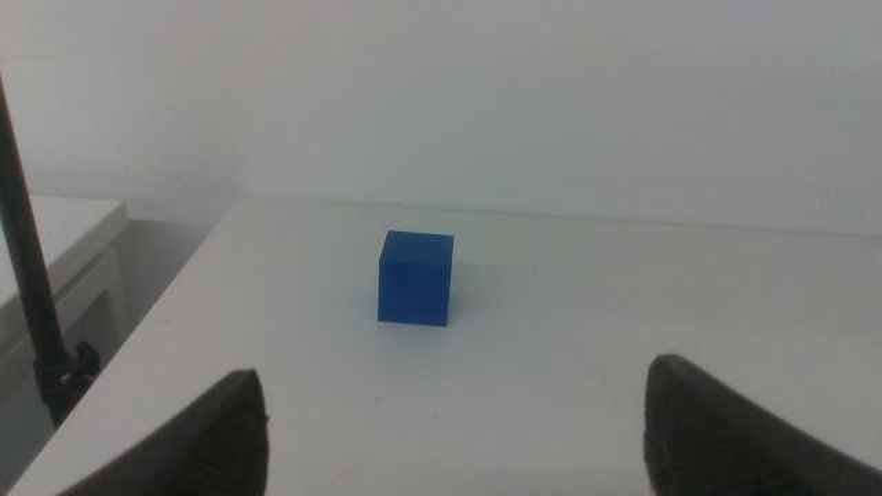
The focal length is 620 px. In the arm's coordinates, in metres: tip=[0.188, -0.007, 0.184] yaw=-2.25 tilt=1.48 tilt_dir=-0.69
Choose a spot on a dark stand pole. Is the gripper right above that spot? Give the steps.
Dark stand pole: at (29, 276)
Where the gripper would land: below the picture
Offset right in the picture ≈ -0.274 m
Offset up in the picture ≈ 0.287 m
Picture right, in the arm's axes = (cos(yaw), sin(yaw)) = (cos(-2.25), sin(-2.25)) = (-0.628, -0.778)
Picture up, in the arm's axes = (-sin(yaw), cos(yaw)) = (0.778, -0.628)
Move = offset right · picture right + offset up · picture up = -0.274 · (-0.628, -0.778) + 0.287 · (0.778, -0.628) = (0.395, 0.033) m
Goal = tip + move = (0.188, -0.007) + (0.395, 0.033) = (0.583, 0.026) m
Length of the move = √(0.395² + 0.033²) = 0.396 m
Lined up (within 0.02 m)? 0.396 ≥ 0.02, so no
